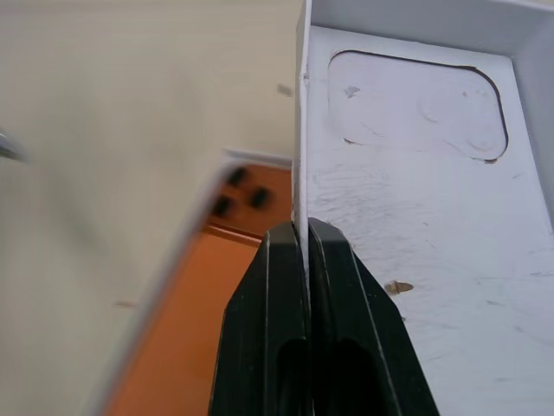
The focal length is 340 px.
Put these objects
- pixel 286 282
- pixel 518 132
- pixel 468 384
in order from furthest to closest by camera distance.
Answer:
pixel 518 132, pixel 468 384, pixel 286 282

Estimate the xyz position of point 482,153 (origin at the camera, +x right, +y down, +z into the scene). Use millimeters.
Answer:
(86, -22, 139)

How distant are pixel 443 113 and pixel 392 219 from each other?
0.194 ft

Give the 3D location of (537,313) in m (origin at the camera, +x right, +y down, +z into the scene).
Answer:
(0.088, 0.035, 0.112)

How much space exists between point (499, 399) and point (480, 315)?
2.4cm

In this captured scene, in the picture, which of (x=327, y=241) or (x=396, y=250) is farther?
(x=396, y=250)

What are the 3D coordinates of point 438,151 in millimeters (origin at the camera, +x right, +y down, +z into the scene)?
(67, -23, 137)

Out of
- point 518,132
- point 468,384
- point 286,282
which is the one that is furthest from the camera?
point 518,132

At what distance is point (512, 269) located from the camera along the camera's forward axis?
118 mm

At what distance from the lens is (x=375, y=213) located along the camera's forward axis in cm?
12.1

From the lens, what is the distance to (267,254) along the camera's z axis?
0.233ft

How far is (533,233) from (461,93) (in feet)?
0.219

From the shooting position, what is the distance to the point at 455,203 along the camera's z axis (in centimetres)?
12.9

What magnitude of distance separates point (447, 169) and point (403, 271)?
0.160ft

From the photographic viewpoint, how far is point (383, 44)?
15.0 centimetres

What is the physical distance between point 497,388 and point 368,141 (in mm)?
91

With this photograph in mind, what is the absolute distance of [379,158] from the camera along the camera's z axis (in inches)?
5.16

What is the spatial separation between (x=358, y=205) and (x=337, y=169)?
0.016 metres

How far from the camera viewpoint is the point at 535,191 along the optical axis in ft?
0.440

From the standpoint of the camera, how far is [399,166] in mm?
131

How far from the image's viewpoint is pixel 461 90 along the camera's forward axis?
0.496 ft
